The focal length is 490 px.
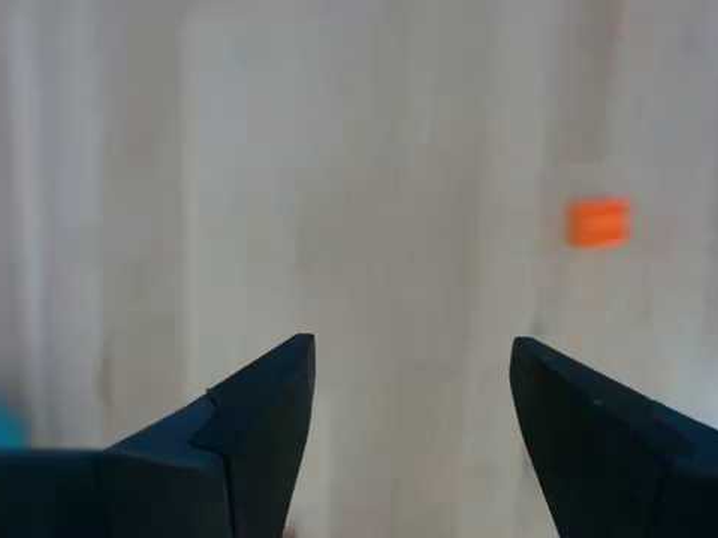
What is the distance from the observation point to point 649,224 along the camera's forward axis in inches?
13.58

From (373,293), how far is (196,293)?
113 millimetres

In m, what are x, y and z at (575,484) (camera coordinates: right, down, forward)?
(0.035, 0.035, 0.077)

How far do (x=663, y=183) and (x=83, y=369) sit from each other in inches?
16.26

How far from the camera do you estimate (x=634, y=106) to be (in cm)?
33.2

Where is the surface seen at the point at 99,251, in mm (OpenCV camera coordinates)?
(-157, -10, 296)

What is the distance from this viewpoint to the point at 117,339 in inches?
11.95

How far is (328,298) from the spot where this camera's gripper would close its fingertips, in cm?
21.2

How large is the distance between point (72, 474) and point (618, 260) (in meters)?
0.374

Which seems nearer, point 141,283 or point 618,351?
point 141,283

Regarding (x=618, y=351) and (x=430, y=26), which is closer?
(x=430, y=26)

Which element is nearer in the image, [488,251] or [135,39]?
[135,39]

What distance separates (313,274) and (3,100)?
0.203 meters

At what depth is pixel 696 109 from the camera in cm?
33.9

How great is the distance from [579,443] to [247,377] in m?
0.055

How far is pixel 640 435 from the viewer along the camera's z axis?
6.2cm

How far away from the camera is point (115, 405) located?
0.308m

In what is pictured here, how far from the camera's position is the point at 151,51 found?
28.7 cm

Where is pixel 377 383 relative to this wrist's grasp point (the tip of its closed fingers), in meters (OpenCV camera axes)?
(0.000, 0.058, 0.222)

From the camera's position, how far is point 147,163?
29.4cm

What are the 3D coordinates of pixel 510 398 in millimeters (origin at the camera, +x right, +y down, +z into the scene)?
(110, 94, 347)

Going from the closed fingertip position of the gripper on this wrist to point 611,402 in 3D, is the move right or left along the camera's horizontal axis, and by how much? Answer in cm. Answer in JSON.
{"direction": "right", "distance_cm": 2.5}

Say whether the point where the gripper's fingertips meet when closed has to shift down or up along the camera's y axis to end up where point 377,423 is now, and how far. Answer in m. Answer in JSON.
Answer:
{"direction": "down", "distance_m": 0.087}

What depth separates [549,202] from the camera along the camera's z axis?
0.332 m

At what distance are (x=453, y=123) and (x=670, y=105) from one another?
0.161 m
